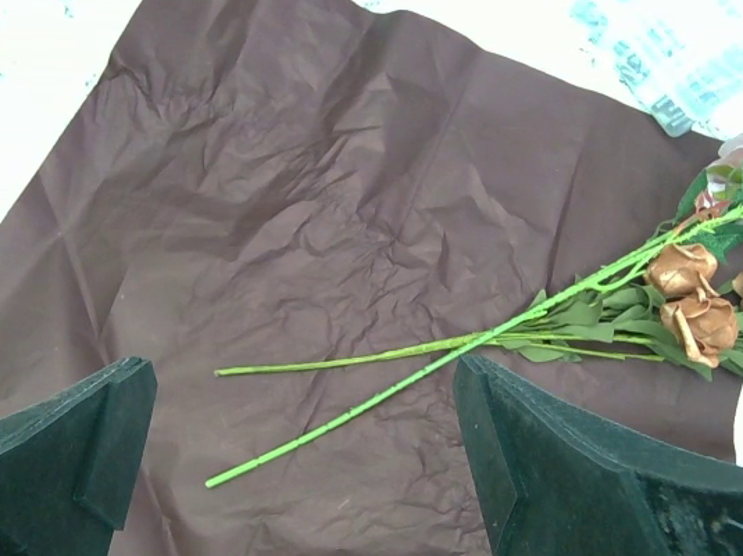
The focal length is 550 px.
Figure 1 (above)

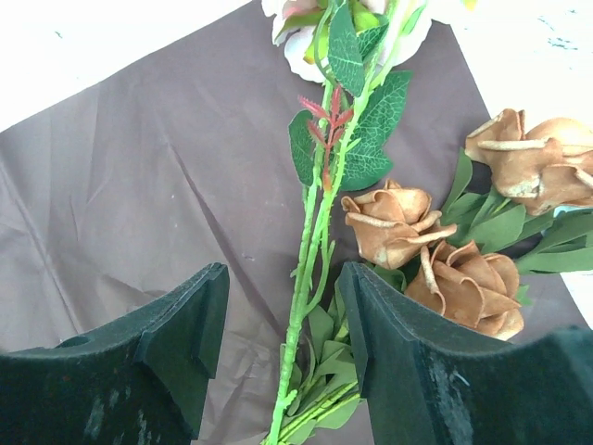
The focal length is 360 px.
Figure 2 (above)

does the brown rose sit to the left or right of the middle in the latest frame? right
